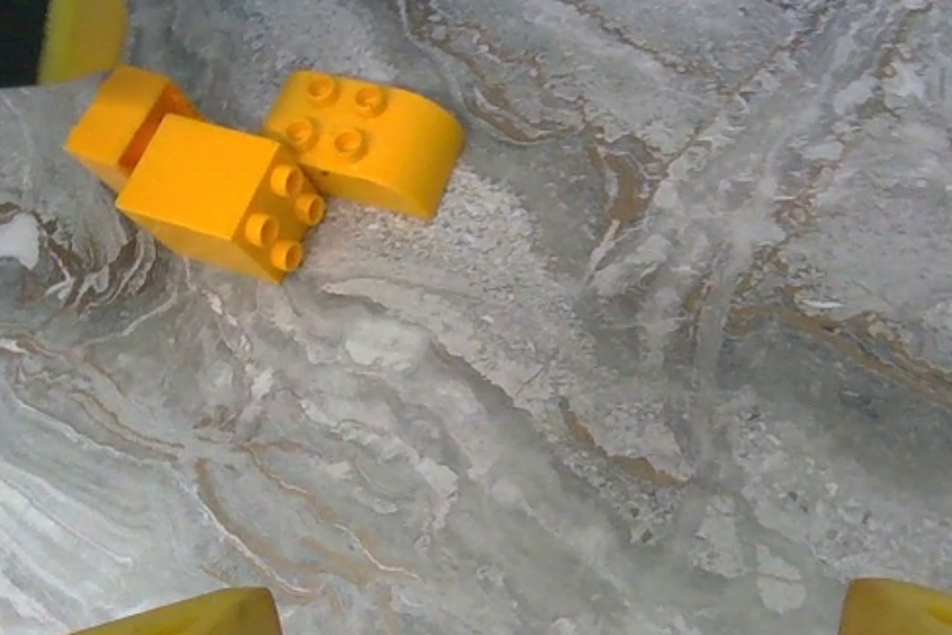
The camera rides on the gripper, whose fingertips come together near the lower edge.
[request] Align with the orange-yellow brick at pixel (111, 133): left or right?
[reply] Going by the photo, left.
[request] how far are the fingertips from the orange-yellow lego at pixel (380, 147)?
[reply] Distance is 16.5cm.
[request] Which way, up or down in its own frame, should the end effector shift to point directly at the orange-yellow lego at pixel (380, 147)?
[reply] Go up.
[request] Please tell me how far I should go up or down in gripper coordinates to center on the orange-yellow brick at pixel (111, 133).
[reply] You'd move 3.2cm up.
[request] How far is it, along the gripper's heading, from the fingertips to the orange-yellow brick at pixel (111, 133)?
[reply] 15.2cm forward.
